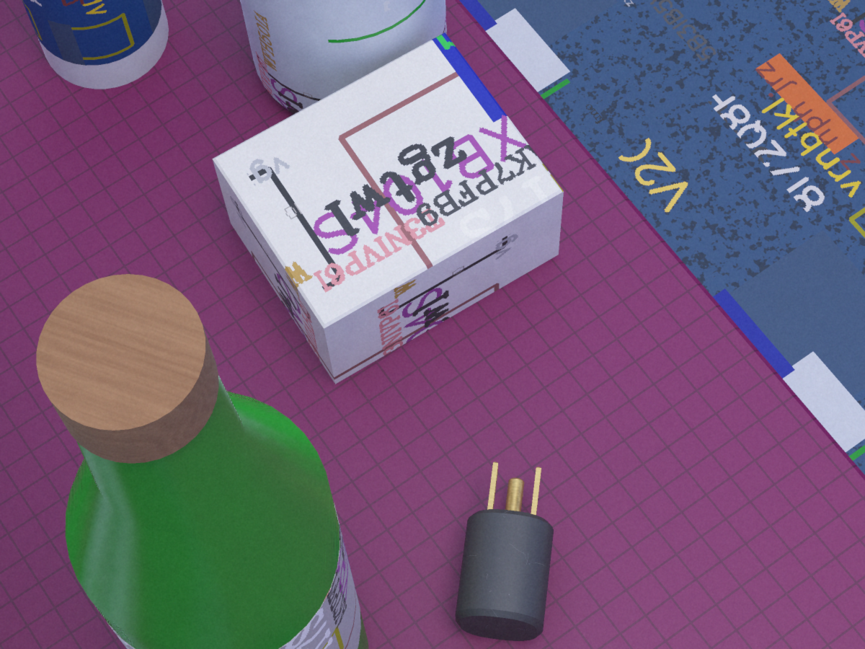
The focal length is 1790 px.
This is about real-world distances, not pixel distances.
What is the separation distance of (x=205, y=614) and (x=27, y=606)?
0.173 m

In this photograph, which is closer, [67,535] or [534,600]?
[67,535]

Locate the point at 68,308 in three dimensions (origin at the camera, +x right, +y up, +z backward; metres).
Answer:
(-0.065, 0.003, -0.319)

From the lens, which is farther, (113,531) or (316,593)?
(316,593)

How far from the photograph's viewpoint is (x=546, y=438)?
55.2 centimetres

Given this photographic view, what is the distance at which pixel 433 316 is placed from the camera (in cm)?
56.1

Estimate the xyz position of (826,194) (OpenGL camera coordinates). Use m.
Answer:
(0.288, 0.095, -1.309)

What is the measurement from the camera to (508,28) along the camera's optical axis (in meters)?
1.375

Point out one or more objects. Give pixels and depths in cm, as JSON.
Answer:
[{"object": "box", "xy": [391, 205], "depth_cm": 53.7}, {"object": "bottle", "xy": [189, 485], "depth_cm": 34.2}]

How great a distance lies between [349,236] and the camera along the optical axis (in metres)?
0.533

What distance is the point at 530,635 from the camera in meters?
0.517

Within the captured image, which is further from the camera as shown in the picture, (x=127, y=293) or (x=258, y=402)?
(x=258, y=402)

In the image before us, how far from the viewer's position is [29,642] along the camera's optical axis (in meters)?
0.531

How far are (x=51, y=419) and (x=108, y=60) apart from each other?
0.401 feet

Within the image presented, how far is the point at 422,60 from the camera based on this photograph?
0.557 metres

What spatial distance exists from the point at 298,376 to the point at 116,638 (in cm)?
9.8

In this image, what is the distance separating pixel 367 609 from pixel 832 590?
13.8 cm

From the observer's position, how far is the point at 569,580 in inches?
21.02
